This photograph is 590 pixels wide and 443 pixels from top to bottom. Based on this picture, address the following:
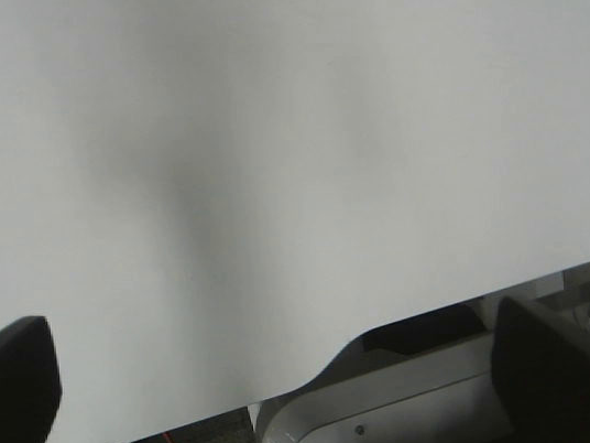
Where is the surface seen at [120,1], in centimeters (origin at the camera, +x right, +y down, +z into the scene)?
(-8.8, -11.1, 27.3)

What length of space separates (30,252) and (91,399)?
0.09 m

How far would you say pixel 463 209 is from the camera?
0.34m

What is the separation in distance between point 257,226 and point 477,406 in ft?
1.31

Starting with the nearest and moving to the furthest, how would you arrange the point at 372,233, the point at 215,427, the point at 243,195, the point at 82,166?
1. the point at 82,166
2. the point at 243,195
3. the point at 372,233
4. the point at 215,427

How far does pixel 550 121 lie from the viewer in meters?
0.34

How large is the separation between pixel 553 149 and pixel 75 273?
0.29 metres

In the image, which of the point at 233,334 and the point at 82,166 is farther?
the point at 233,334

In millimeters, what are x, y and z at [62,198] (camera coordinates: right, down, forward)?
(-124, -12, 287)

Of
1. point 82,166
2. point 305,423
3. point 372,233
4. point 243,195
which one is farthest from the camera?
point 305,423

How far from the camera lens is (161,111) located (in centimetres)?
28.9

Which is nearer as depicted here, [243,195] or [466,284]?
[243,195]

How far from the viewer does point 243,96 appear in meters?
0.30

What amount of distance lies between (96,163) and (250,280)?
0.356ft

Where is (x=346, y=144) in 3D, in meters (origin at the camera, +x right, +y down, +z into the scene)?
(0.030, -0.045, 0.316)

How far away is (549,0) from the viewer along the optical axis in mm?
324

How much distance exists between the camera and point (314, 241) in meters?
0.33

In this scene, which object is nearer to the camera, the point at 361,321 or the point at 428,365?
the point at 361,321

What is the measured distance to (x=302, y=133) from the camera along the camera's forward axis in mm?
309

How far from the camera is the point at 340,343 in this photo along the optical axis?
0.34m

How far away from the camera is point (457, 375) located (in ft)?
1.93

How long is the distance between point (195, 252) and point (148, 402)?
95 mm

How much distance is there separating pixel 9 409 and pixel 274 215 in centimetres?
22.3
